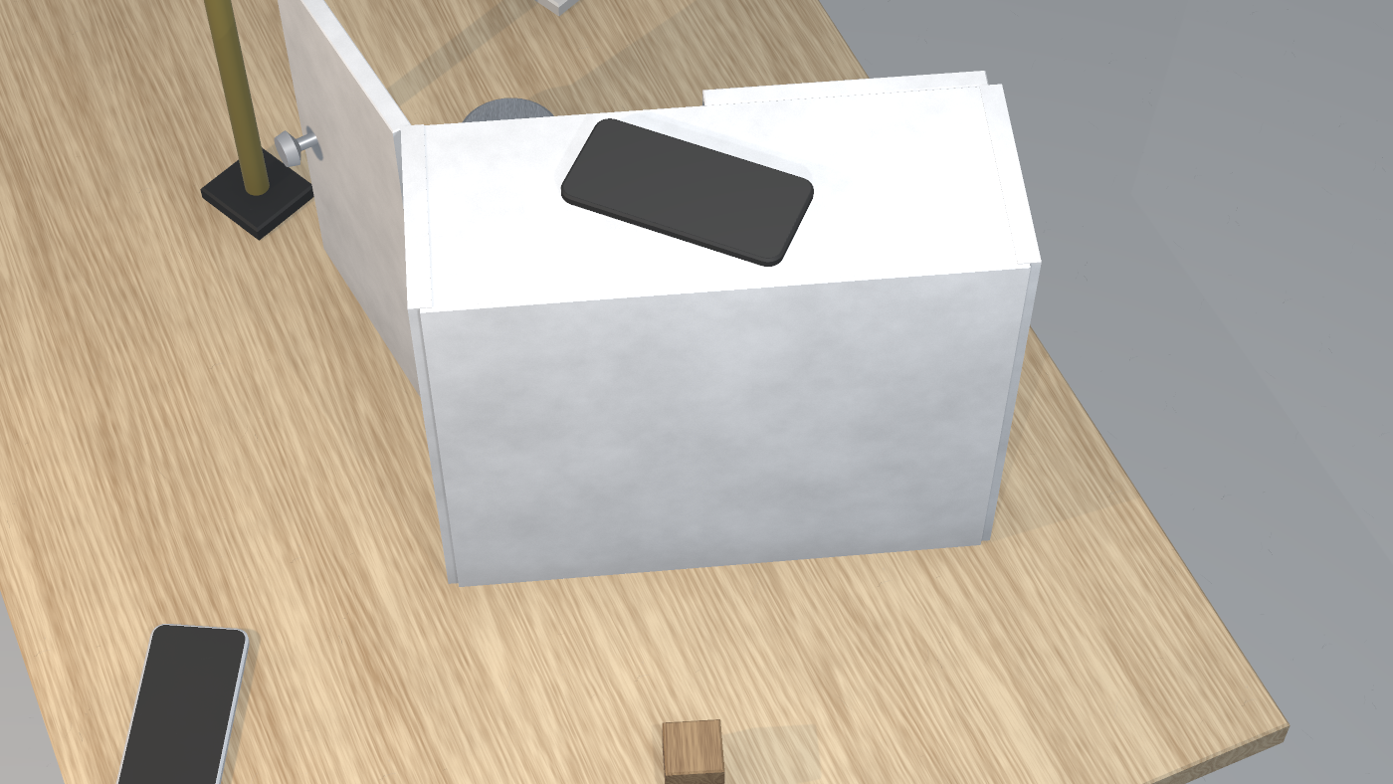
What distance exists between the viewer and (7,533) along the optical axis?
6.193 ft

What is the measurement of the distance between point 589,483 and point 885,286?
28.0 cm

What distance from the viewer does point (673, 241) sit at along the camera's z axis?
1623 millimetres

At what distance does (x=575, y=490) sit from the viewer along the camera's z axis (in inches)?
69.77

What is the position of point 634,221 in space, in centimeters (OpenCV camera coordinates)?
(-4.0, -10.9, 162.6)

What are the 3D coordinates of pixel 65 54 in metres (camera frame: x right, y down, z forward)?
(-0.540, -0.289, 2.166)

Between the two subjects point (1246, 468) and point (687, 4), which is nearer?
point (687, 4)

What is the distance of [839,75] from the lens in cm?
215.6

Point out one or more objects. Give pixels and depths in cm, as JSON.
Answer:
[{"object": "block", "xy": [693, 752], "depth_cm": 173.9}]

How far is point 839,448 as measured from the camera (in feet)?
5.77

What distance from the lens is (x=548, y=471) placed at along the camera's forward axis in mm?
1748

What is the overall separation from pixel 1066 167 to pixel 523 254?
56.56 inches

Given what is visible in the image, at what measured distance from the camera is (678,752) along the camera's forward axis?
5.706 ft

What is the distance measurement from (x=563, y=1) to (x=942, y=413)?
0.64m

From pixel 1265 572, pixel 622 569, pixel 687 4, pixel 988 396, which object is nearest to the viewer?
pixel 988 396

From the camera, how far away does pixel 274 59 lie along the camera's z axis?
216.4cm

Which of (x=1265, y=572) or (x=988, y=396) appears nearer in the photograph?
(x=988, y=396)

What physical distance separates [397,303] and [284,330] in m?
0.15
